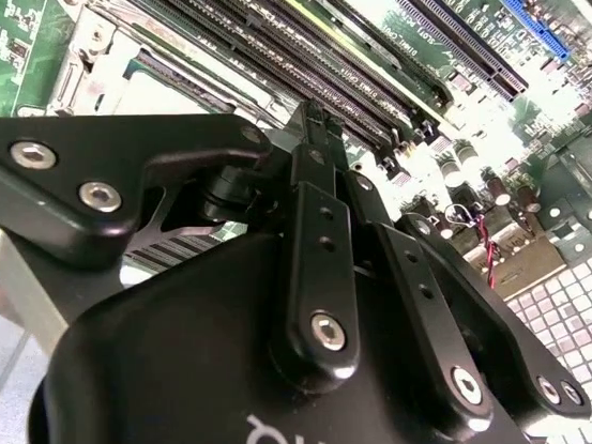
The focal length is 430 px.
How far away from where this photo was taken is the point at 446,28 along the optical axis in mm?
143

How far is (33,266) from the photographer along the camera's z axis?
0.224 ft

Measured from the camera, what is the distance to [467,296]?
0.363ft

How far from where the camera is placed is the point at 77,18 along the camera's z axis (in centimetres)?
14.1

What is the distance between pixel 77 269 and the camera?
0.072m

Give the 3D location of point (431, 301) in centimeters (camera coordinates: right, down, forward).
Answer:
(2.9, 1.7, 9.2)

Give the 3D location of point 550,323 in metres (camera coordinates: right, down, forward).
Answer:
(0.103, 0.041, 0.174)

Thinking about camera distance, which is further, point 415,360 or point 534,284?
point 534,284

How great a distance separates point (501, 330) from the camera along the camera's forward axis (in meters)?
0.103

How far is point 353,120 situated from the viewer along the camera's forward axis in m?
0.170

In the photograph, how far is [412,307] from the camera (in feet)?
0.285

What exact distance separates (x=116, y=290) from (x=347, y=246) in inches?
1.87

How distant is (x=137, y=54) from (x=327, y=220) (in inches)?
3.93

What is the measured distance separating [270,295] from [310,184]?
3.7cm

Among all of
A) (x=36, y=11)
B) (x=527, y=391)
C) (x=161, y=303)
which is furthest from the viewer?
(x=36, y=11)

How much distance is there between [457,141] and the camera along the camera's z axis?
18.0 centimetres

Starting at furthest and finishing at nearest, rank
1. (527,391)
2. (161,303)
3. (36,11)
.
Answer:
(36,11), (527,391), (161,303)

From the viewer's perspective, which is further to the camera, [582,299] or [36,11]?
[582,299]

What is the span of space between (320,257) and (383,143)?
0.338 feet

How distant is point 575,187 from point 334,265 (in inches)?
5.99

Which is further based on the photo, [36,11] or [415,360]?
[36,11]

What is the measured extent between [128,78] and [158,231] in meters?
0.078

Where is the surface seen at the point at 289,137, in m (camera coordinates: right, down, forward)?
(-0.002, -0.028, 0.142)
